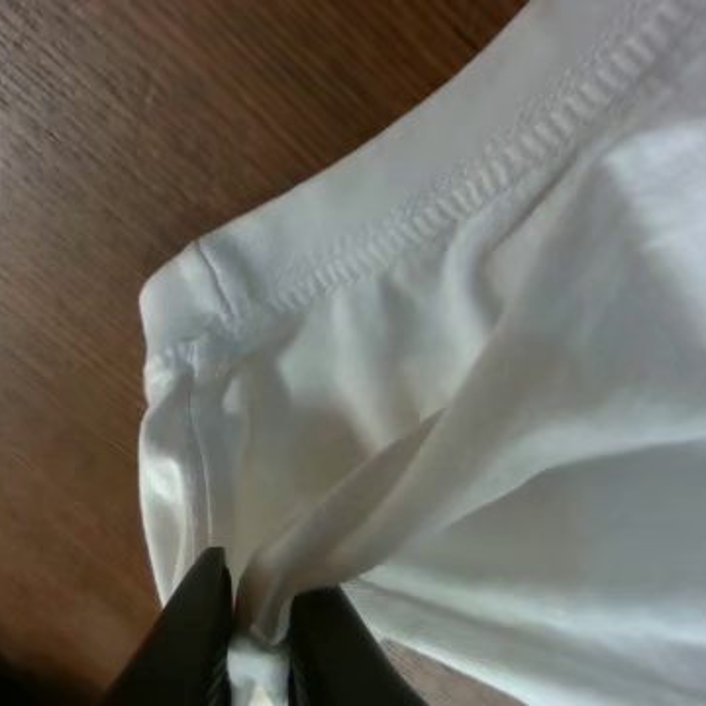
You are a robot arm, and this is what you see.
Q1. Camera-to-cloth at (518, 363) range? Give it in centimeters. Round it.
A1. Roughly 13 cm.

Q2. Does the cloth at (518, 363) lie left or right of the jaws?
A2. Right.

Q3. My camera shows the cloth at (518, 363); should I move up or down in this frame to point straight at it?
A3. Up.

